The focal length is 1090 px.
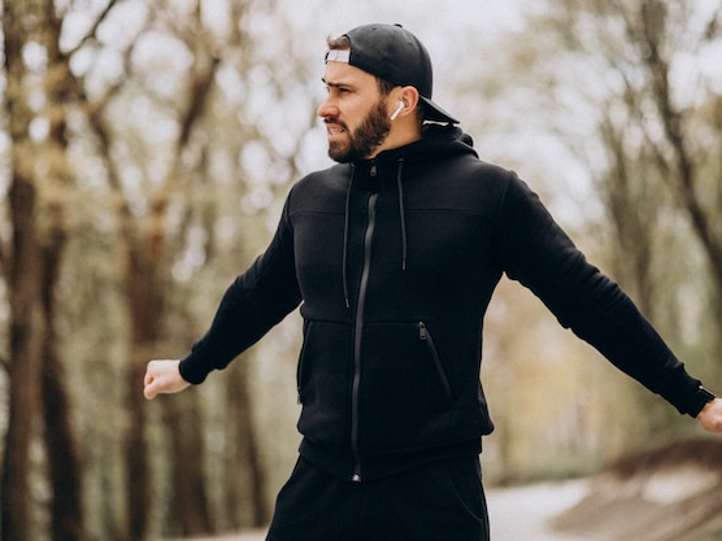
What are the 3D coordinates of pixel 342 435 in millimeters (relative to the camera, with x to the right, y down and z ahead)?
(-50, 435, 2884)

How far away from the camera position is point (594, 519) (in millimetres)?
14722

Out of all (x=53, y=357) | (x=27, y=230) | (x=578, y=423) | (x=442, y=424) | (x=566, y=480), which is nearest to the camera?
(x=442, y=424)

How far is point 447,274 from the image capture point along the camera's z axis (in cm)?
291

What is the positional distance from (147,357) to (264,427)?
1086 centimetres

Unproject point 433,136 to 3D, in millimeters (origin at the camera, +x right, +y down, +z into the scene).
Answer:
(205, -381, 3122)

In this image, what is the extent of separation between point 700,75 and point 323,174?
36.4 feet

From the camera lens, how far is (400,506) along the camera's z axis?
2.83 m

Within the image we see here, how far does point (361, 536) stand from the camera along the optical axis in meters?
2.85

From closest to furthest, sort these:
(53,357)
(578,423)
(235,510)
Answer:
(53,357)
(235,510)
(578,423)

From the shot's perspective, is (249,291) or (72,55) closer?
(249,291)

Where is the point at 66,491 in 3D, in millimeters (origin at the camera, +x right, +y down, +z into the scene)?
(-3806, 2857, 14116)

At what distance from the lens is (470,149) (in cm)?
314

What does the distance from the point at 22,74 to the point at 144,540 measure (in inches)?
336

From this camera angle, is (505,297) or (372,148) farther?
(505,297)

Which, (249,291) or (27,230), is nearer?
(249,291)

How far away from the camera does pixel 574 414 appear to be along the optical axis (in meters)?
51.8

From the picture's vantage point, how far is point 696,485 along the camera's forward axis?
11657 millimetres

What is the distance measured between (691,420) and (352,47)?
43.0ft

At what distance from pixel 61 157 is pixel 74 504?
5022 millimetres

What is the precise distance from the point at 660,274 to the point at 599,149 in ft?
8.15

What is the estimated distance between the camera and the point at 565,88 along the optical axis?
56.4 feet

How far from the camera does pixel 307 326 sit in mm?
3065
